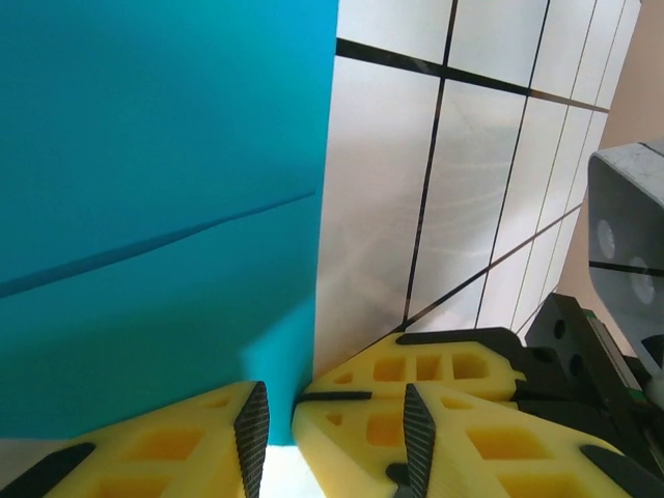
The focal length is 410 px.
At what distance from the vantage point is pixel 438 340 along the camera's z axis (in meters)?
0.134

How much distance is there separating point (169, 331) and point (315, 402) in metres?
0.057

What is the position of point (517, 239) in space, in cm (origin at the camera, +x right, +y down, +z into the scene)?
(12.9, -0.8, 28.2)

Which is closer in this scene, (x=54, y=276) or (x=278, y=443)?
(x=54, y=276)

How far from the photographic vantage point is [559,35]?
0.744ft

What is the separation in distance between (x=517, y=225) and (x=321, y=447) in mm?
215

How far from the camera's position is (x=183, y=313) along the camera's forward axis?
8.1 centimetres

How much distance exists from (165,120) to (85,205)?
1.9 centimetres

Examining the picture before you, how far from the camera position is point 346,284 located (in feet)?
0.432

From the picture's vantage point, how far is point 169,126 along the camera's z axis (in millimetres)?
70

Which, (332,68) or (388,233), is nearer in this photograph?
(332,68)

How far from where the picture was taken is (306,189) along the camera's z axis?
3.99 inches

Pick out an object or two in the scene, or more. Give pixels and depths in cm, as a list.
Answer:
- paper [155,208]: 7.2 cm

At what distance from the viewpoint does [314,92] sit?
0.095 metres

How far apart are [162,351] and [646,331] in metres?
0.112

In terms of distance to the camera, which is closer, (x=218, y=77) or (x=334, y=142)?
(x=218, y=77)

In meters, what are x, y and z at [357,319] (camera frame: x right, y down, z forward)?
(0.010, 0.024, 0.143)

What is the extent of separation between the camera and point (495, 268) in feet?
0.849
